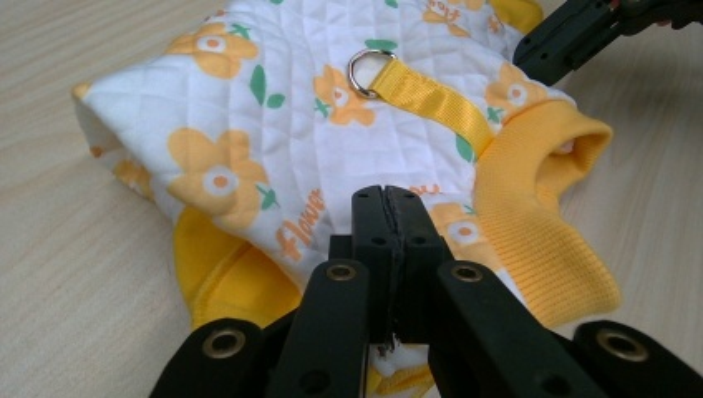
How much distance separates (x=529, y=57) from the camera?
0.557 ft

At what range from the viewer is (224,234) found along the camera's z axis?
0.319 feet

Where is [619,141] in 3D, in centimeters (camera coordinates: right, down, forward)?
(15.7, -3.4, 21.0)

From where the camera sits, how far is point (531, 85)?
142 mm

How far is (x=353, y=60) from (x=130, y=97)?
80mm

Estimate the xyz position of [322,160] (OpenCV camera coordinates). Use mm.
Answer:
(-9, -12, 109)

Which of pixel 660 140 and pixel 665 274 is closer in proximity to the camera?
pixel 665 274

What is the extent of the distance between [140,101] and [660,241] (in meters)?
0.23

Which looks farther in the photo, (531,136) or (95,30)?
(95,30)

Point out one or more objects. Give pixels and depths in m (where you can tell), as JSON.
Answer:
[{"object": "silver metal D-ring", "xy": [368, 70]}, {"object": "yellow webbing strap", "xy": [431, 100], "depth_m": 0.129}]

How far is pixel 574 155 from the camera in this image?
0.16 meters

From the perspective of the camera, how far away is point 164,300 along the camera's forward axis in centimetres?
11.8

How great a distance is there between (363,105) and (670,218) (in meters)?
0.18

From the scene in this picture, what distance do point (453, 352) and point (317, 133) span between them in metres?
0.07

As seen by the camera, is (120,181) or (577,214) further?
(577,214)

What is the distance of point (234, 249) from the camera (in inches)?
3.79

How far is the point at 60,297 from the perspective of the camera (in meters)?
0.11

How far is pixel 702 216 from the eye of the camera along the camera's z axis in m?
0.19
